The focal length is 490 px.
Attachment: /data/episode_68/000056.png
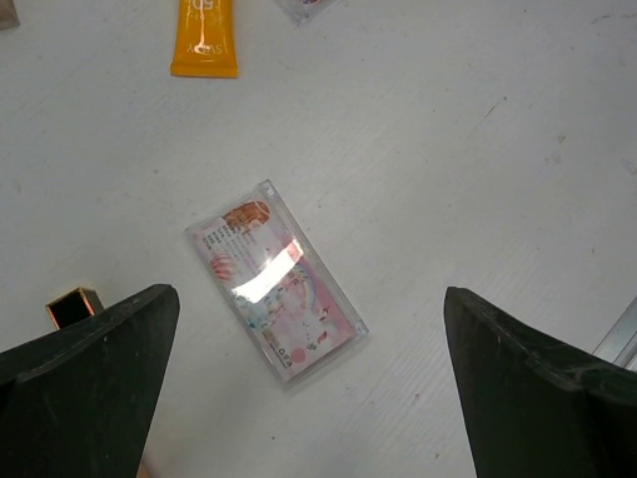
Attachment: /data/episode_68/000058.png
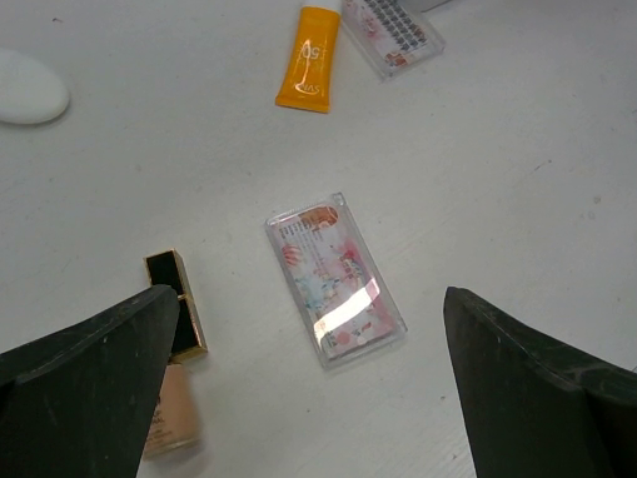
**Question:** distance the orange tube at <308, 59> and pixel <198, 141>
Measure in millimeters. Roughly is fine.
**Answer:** About 116 millimeters.

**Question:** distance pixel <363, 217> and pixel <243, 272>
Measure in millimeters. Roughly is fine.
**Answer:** About 101 millimeters.

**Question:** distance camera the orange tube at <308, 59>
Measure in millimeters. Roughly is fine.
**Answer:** About 415 millimeters.

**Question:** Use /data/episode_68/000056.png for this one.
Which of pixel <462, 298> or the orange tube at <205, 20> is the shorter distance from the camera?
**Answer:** Pixel <462, 298>.

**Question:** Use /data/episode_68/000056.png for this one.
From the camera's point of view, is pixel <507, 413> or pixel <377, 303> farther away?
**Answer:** Pixel <377, 303>.

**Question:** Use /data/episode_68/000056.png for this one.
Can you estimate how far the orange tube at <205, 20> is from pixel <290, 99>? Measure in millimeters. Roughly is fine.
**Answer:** About 76 millimeters.

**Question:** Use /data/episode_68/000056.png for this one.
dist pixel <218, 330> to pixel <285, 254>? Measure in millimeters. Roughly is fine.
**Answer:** About 64 millimeters.

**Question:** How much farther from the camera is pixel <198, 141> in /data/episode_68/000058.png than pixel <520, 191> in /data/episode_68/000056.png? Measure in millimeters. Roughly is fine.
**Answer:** 73 millimeters.

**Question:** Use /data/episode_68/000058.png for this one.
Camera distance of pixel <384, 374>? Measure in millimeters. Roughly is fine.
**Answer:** About 342 millimeters.

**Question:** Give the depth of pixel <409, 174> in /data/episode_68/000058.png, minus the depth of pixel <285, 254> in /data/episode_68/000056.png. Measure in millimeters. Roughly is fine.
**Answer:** 90 millimeters.

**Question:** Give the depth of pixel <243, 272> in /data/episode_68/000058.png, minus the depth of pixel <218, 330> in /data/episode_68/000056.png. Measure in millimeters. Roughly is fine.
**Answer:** 58 millimeters.

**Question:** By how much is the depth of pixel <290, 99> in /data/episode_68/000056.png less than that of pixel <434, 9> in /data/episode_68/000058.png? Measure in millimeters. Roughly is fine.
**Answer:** 118 millimeters.

